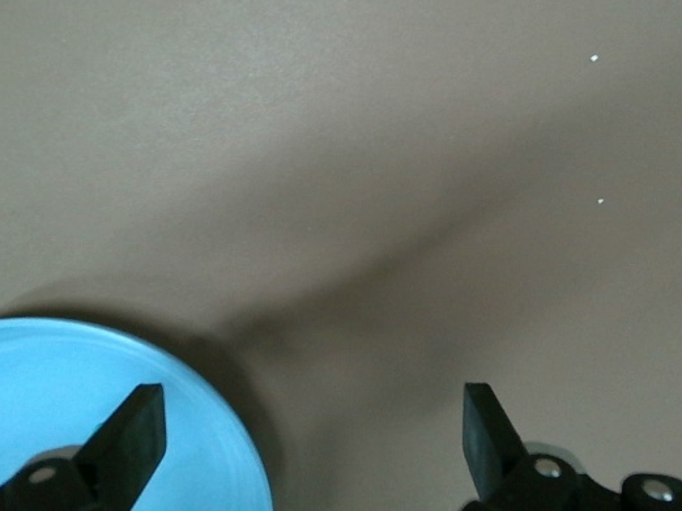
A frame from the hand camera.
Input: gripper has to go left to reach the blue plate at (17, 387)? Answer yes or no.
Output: Yes.
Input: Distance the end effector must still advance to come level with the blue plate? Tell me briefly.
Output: Looks like 5.9 cm.
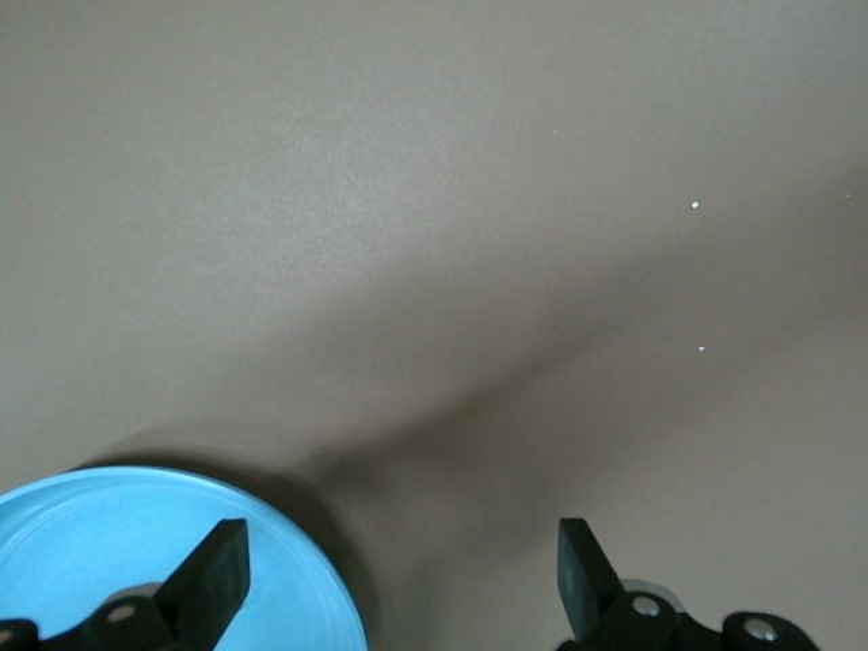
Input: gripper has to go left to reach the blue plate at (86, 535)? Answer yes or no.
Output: Yes.
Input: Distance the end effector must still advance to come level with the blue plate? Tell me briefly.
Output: Looks like 6.2 cm.
